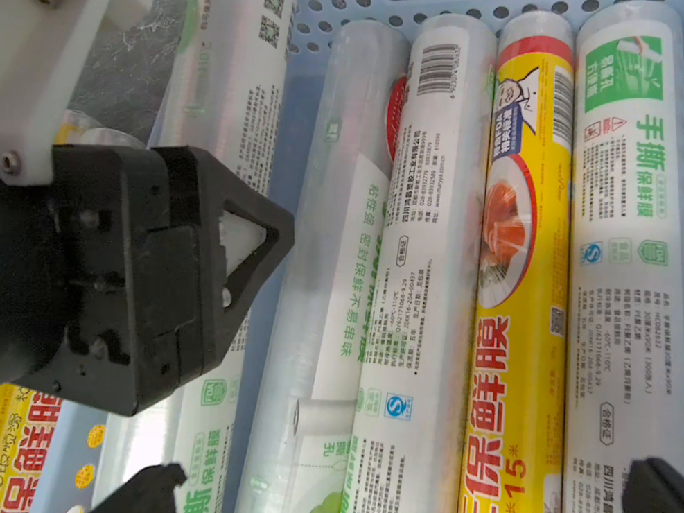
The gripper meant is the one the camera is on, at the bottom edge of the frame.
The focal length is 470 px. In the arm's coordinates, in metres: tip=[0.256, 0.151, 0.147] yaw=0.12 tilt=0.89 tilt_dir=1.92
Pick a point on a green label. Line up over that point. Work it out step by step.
Green label: at (622, 73)
Spot straight below the gripper: (467, 473)
Offset right in the image ~ 0.079 m
Offset up in the image ~ 0.156 m
Image right, in the arm's axes = (cos(yaw), sin(yaw)) = (cos(0.12), sin(0.12)) = (0.993, 0.120)
Image up, in the arm's axes = (-sin(yaw), cos(yaw)) = (-0.120, 0.993)
Move = offset right * image right + offset up * image up = 0.079 * (0.993, 0.120) + 0.156 * (-0.120, 0.993) = (0.060, 0.164) m
Goal = tip + move = (0.256, 0.151) + (0.060, 0.164) = (0.316, 0.315) m
Distance to move = sqrt(0.060**2 + 0.164**2) = 0.175 m
Lined up before moving (within 0.02 m)? 0.175 >= 0.02, so no
